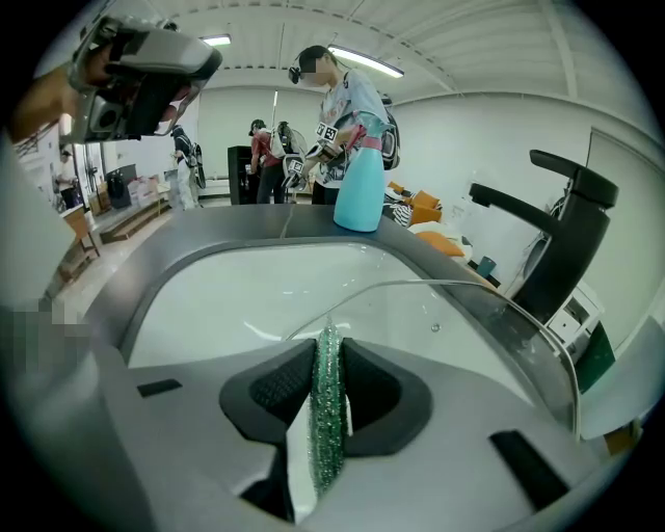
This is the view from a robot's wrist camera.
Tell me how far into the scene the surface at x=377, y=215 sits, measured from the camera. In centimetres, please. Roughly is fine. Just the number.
25

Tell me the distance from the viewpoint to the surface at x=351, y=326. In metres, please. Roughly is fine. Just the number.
0.13

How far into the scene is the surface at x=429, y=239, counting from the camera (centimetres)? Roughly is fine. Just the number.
176

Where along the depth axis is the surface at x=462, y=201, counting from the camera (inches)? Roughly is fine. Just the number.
70

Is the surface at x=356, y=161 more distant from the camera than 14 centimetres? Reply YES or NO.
YES

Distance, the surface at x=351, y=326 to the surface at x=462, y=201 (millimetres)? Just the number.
2655

